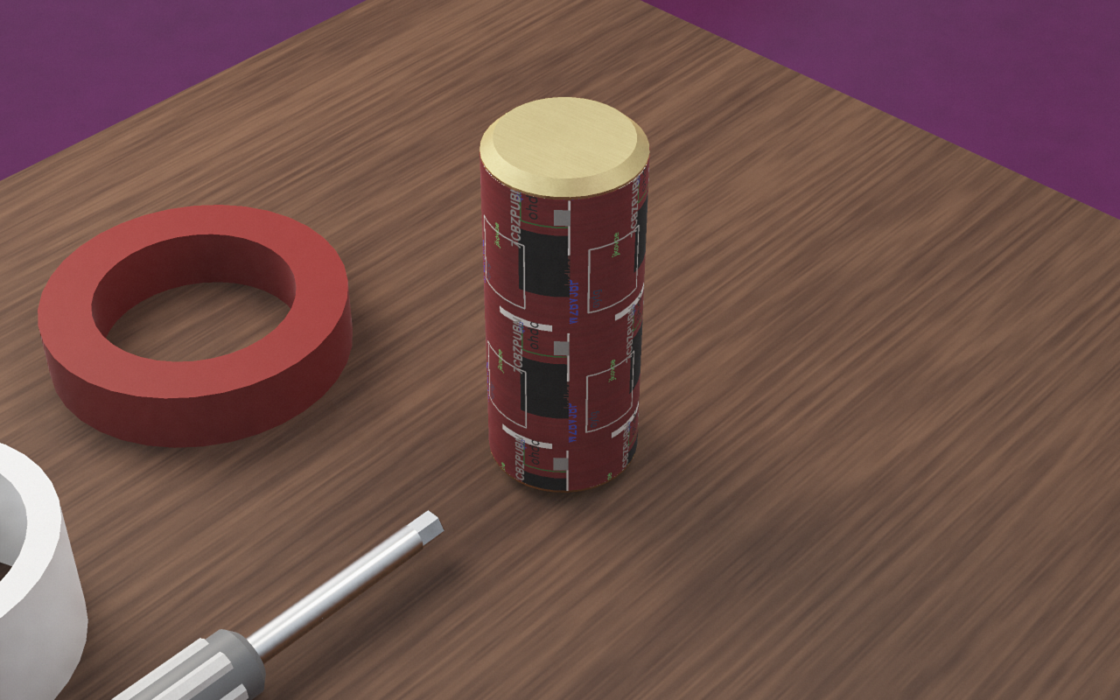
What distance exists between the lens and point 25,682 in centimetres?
53.7

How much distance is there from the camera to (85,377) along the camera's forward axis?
24.86 inches

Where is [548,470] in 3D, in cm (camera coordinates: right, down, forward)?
(-0.4, 4.1, 61.0)

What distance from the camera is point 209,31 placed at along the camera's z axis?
95.94 inches

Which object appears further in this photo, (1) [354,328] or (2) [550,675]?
(1) [354,328]

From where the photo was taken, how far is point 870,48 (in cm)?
240.7

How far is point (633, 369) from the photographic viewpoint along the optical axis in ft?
1.962

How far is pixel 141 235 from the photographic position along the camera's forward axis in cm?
69.5

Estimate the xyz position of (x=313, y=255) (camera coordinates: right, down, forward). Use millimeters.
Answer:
(-95, -36, 685)

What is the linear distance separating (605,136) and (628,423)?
0.362ft

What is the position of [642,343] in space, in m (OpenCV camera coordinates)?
(0.032, -0.003, 0.683)

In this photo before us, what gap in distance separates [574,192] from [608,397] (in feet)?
0.287

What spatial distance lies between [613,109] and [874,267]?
0.643ft

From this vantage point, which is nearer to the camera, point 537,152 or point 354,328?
point 537,152

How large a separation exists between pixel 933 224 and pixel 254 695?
0.356 metres

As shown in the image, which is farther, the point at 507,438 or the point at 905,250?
the point at 905,250

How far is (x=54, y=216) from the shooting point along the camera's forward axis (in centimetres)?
74.4

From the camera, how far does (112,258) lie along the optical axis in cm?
68.4

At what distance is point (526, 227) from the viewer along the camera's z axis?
54.5 cm

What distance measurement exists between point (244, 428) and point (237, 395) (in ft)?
0.053

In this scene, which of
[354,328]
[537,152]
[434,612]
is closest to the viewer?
[537,152]

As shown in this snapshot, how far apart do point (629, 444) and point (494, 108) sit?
242 mm

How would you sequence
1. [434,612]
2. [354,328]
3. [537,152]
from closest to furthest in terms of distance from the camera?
[537,152], [434,612], [354,328]
